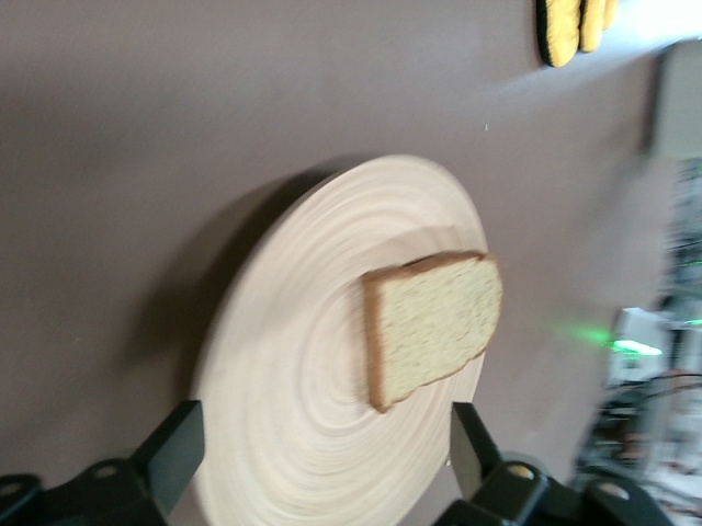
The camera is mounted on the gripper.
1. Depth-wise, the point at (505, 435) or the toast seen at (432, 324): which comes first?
toast seen at (432, 324)
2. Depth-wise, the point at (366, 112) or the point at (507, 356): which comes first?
point at (366, 112)
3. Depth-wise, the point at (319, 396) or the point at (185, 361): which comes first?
point at (185, 361)
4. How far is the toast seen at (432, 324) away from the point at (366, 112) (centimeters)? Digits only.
17.5
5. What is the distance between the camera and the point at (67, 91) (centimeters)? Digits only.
17.7
